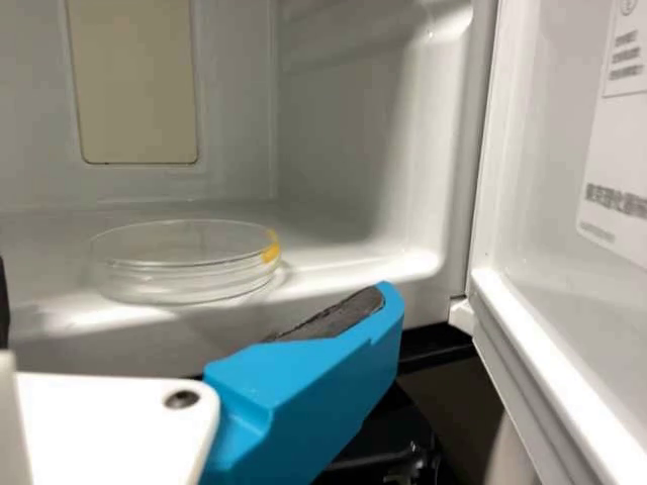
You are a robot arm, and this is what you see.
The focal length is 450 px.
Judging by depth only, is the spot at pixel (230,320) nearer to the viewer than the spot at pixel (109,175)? Yes.
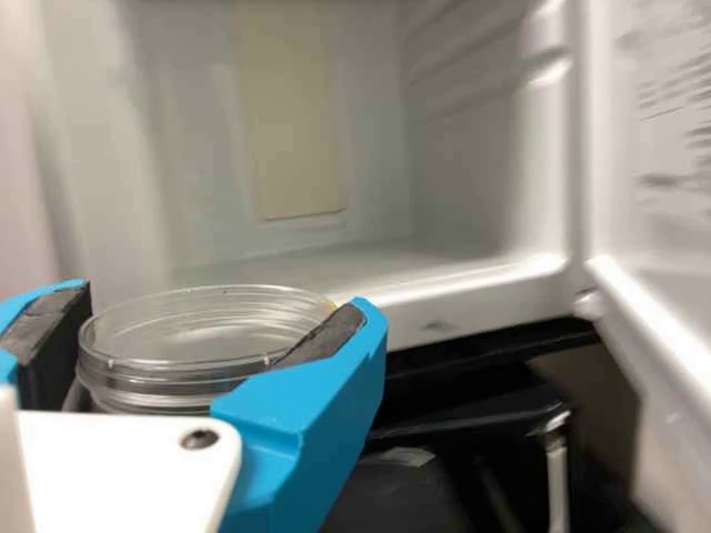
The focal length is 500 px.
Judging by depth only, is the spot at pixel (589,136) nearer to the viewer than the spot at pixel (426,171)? Yes.
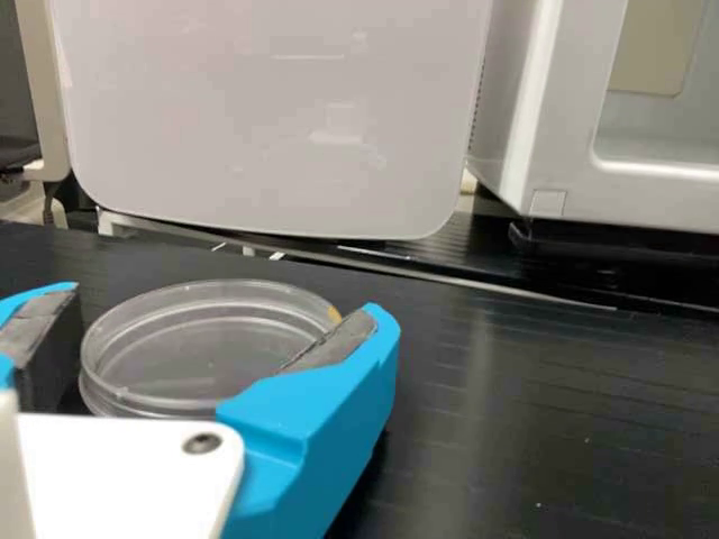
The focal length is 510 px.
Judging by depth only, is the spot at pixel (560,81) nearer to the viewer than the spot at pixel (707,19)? Yes.
